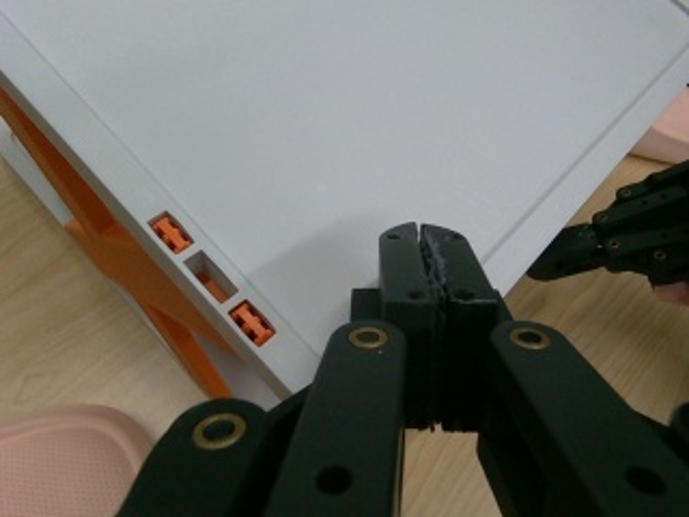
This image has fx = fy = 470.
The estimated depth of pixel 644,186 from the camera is 24.8 centimetres.
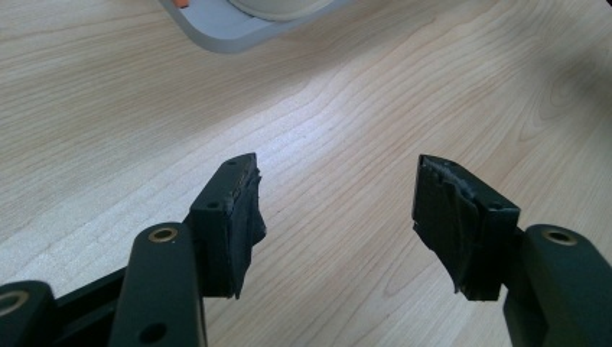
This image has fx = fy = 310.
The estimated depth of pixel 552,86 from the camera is 30.7 centimetres.
